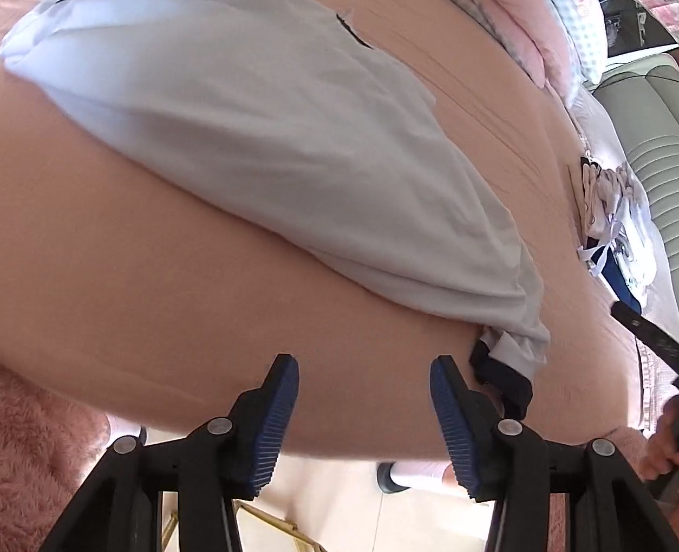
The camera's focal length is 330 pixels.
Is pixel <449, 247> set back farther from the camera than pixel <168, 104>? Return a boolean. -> True
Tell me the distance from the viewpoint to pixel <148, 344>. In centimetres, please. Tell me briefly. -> About 12.2 cm.
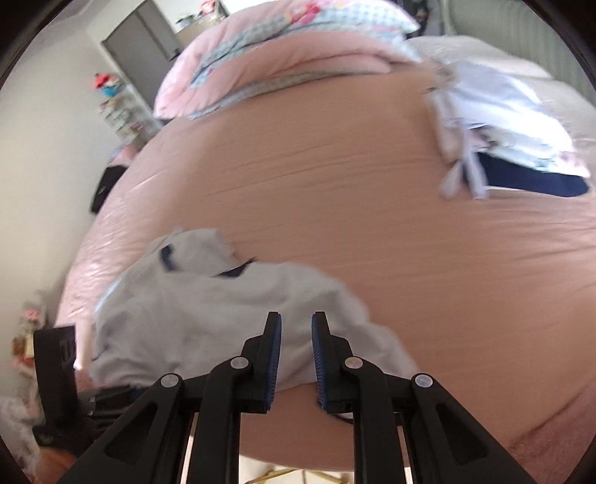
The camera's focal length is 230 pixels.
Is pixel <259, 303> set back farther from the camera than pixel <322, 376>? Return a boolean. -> True
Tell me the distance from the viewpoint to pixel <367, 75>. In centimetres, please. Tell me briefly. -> About 49.2 cm.
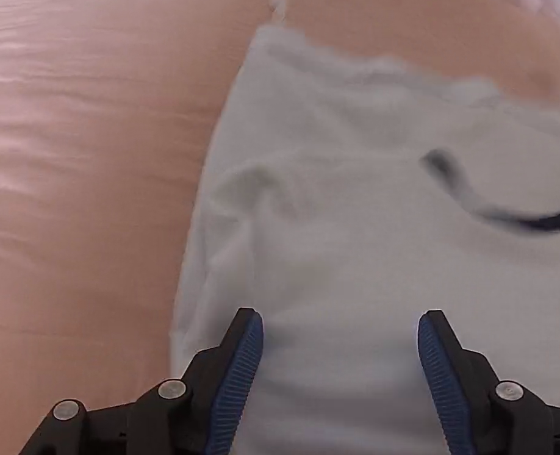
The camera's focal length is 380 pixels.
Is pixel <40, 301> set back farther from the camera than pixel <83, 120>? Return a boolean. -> False
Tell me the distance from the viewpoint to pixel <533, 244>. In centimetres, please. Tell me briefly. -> About 17.2 cm.
